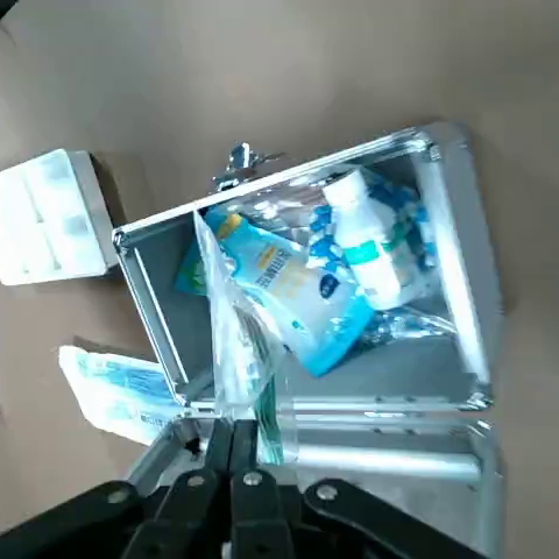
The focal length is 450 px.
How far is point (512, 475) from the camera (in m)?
0.384
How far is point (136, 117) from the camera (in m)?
0.456
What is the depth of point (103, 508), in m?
0.098
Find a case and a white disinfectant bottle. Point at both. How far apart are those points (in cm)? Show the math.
Case: at (374, 418), depth ≈ 28.6 cm
White disinfectant bottle: at (369, 233), depth ≈ 30.3 cm
Difference in the image plane ≈ 12.0 cm
Depth difference = 30.3 - 28.6 = 1.7 cm
Total distance = √(difference in the image plane² + depth difference²) = √(12.0² + 1.7²) = 12.1 cm
